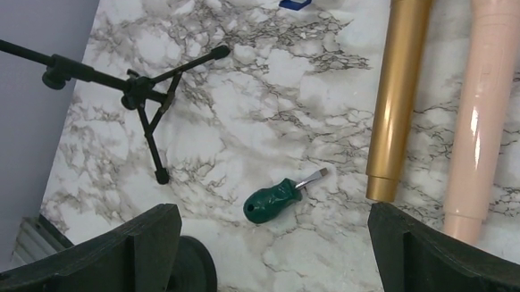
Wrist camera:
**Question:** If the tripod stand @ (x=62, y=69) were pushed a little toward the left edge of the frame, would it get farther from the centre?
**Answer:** Yes.

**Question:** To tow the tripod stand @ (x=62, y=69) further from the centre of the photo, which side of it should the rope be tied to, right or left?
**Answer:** Left.

